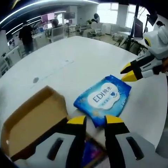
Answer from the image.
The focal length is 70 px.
Which one is more distant from the lens: the white tabletop seen at (65, 52) or pixel (156, 87)?
The white tabletop seen at (65, 52).
Would you say pixel (98, 56) is behind pixel (72, 112), depth-wise, from the camera's view?
Yep.
which one is more distant pixel (68, 78) or pixel (87, 94)
Pixel (68, 78).
Tell which is farther away: pixel (103, 73) or pixel (101, 32).
Pixel (101, 32).
What's the spatial distance between pixel (68, 78) and pixel (98, 56) in cm?
25.1 centimetres.
